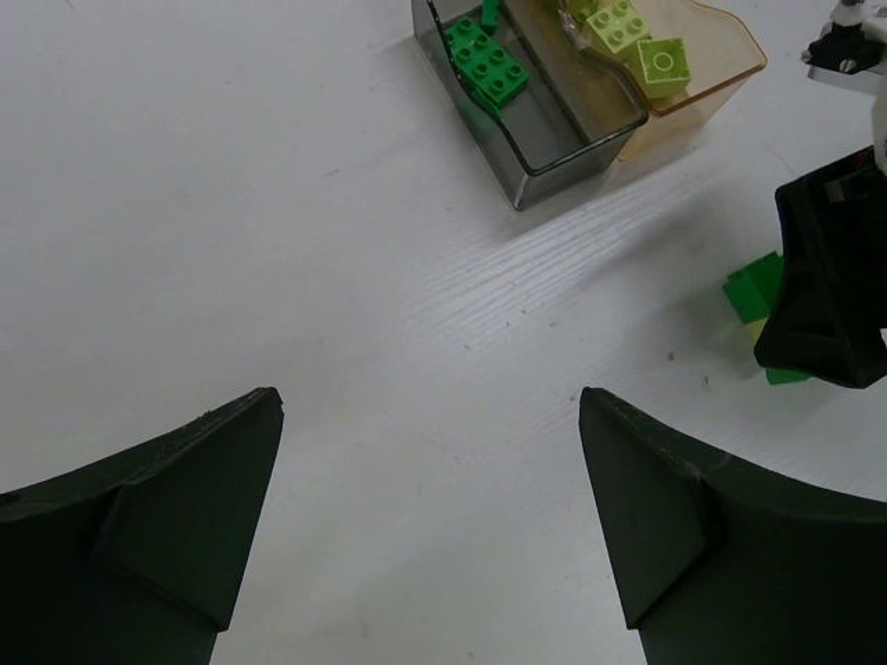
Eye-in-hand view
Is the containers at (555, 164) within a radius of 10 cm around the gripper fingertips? no
